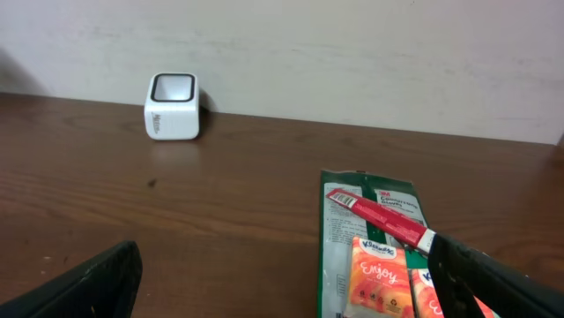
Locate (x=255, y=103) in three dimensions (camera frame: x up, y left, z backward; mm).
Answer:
(115, 52, -611)

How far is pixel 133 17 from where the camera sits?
0.541 m

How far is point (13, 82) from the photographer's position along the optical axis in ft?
2.077

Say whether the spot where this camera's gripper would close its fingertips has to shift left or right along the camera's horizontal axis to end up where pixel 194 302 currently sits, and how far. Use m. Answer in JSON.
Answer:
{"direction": "left", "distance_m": 0.076}

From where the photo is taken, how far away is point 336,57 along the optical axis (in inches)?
21.64

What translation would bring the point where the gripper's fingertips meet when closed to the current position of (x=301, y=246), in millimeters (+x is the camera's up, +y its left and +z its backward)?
(-63, -25, -223)

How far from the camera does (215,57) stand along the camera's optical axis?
1.865 ft

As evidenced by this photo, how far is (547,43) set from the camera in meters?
0.506

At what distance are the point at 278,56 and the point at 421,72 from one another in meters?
0.280

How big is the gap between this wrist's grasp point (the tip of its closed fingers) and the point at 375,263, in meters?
0.186

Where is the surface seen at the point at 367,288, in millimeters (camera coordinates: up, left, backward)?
(-105, -71, -229)

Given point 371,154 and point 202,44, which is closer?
point 371,154

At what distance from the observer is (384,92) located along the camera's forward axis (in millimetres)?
575

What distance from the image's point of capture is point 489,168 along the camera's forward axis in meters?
0.500

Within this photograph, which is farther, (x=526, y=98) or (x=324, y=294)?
(x=526, y=98)

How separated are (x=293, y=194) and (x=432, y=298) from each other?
207 mm

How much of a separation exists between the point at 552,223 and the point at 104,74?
820mm

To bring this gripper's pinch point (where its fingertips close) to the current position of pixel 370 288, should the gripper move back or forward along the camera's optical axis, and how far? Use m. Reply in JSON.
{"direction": "forward", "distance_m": 0.134}

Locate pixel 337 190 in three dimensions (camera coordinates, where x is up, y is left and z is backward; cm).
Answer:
(-4.4, -7.9, -38.8)

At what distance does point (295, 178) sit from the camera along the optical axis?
0.429 meters

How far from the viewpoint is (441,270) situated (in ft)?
0.287

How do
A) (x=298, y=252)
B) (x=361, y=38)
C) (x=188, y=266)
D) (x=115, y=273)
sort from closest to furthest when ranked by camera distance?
1. (x=115, y=273)
2. (x=188, y=266)
3. (x=298, y=252)
4. (x=361, y=38)

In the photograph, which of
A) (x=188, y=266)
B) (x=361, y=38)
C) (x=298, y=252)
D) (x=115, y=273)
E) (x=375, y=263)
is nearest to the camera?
(x=115, y=273)

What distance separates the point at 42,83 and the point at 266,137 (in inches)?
20.66

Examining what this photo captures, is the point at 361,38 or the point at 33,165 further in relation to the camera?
the point at 361,38

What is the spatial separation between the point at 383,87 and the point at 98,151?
528mm

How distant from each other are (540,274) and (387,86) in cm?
38.1
